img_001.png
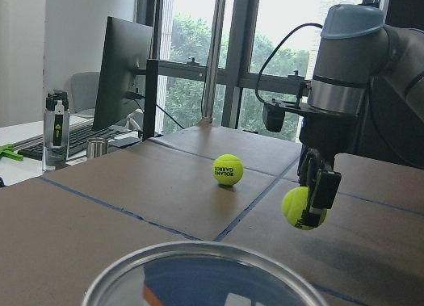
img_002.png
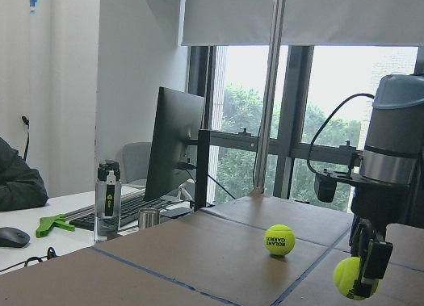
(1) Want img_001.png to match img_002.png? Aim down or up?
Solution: up
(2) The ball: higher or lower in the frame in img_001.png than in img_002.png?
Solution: higher
